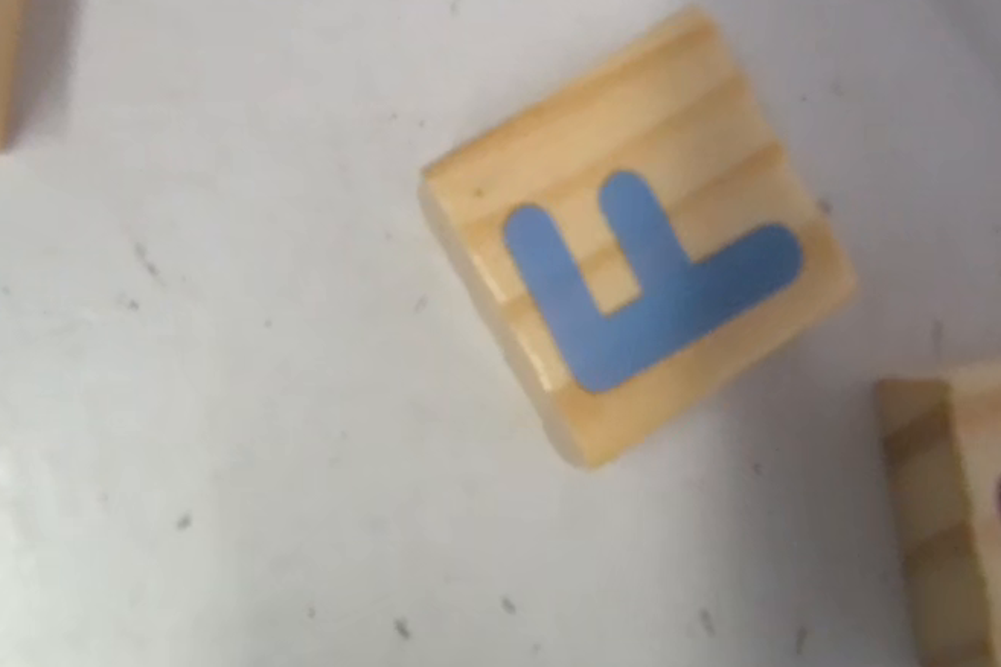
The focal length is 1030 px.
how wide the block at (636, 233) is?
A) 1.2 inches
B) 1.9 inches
A
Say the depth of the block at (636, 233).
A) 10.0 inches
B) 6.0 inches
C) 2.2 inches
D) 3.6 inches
D
